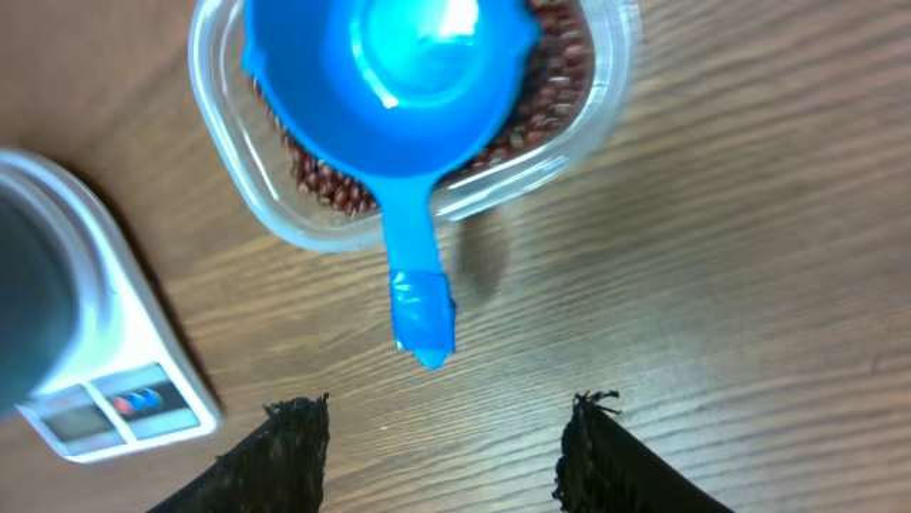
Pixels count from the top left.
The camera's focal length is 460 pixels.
> Move the jaws to point at the blue scoop: how far each way? Roughly is fine.
3 cm left and 6 cm up.
> Side of the bowl at [318, 228] with respect to the end effector: left or right?
Easy: left.
> How far into the scene is the blue scoop, counting from the camera? Roughly is fine.
Around 18 cm.
> Tell me how much farther the gripper must advance to line up with the bowl at [318, 228]. Roughly is fine.
11 cm from the fingertips.
